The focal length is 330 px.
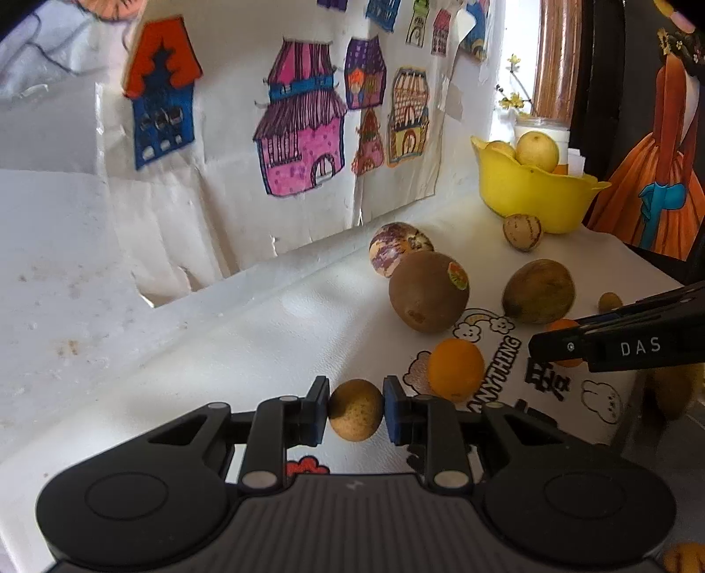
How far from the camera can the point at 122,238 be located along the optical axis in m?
0.13

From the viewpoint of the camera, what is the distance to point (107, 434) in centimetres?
13.1

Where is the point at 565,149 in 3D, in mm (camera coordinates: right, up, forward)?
(287, 215, 342)

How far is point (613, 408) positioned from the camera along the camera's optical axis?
6.81 inches

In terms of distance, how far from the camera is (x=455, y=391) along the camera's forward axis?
171 mm

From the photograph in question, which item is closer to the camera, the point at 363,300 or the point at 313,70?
the point at 313,70

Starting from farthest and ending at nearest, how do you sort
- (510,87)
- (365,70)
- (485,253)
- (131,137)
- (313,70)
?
(510,87) → (485,253) → (365,70) → (313,70) → (131,137)

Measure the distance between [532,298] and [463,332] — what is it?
0.196ft

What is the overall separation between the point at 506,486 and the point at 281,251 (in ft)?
0.65

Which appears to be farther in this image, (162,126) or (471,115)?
(471,115)

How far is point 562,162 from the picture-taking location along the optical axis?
34.9cm

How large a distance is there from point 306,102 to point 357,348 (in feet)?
0.56

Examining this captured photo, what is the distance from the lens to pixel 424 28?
237mm

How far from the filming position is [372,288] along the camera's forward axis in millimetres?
266

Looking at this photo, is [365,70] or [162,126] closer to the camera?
[162,126]

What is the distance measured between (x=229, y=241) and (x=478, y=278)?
0.22 meters

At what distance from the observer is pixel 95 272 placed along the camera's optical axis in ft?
0.44

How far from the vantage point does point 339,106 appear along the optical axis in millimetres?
211

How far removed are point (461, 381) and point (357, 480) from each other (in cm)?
12.4

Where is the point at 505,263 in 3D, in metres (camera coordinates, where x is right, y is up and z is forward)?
(0.163, 0.046, 0.327)

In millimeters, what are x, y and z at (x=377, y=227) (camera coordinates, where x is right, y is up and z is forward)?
(22, 80, 329)

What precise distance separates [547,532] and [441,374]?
0.13 meters

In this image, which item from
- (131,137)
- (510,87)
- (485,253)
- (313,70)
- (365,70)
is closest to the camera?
(131,137)
